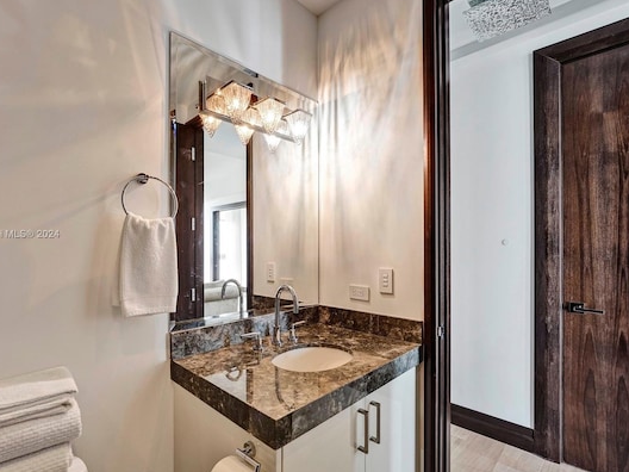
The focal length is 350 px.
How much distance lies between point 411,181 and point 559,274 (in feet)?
3.83

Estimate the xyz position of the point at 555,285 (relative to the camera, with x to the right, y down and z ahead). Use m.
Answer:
(1.38, 0.28, 2.13)

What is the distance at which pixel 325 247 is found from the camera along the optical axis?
197cm

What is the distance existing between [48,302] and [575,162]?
8.48 ft

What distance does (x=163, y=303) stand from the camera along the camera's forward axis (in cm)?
119

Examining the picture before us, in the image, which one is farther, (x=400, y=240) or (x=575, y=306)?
(x=575, y=306)

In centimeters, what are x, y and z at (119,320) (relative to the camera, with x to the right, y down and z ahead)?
(-66, 29, 114)

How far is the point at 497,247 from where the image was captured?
2344mm

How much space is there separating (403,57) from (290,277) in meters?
1.20

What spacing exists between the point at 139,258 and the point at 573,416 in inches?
96.7

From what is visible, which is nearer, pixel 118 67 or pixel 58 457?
pixel 58 457

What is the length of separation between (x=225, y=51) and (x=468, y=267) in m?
2.01

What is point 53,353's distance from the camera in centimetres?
100

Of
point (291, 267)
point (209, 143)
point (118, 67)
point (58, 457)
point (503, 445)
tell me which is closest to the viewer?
point (58, 457)

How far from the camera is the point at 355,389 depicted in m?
1.15

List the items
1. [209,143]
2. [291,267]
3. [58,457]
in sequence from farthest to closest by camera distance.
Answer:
1. [291,267]
2. [209,143]
3. [58,457]

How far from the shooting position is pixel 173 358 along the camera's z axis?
4.17ft

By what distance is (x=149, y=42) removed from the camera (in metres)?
1.24

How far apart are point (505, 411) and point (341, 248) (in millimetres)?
1544

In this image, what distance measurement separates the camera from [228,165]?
156cm

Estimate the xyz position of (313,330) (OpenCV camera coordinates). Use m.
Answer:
(-0.01, 0.49, 1.83)

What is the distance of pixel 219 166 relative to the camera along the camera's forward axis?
1.52 meters

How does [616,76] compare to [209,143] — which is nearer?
[209,143]
